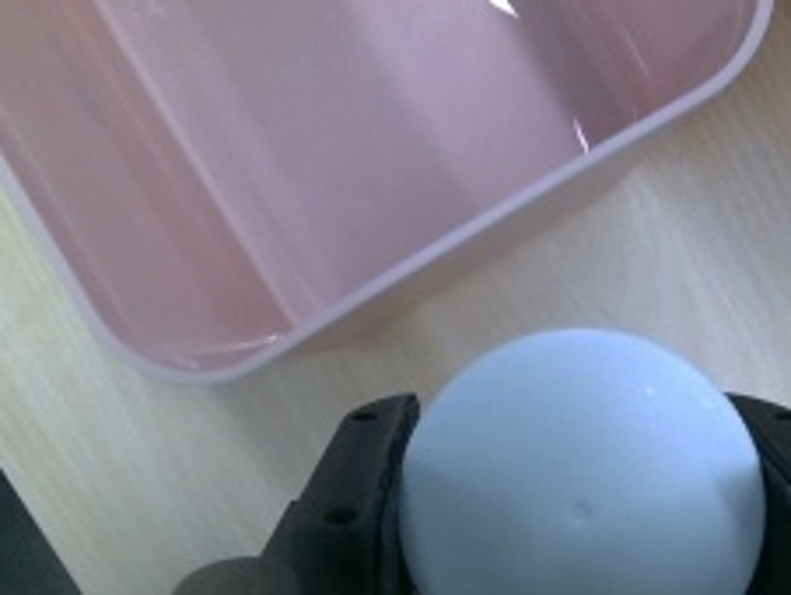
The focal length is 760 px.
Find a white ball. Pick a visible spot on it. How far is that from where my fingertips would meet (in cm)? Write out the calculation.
Where the fingertips would meet: at (559, 453), depth ≈ 11.2 cm
White ball: at (579, 495), depth ≈ 8.3 cm
Forward = object depth - fingertip depth = 8.3 - 11.2 = -2.9 cm
Right of the fingertips ≈ 0.0 cm
Down from the fingertips ≈ 0.3 cm
Distance = √(forward² + right² + down²) = √((-2.9)² + 0.0² + 0.3²) = 2.9 cm
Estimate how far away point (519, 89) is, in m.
0.275
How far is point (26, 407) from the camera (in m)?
0.287
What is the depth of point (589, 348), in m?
0.091
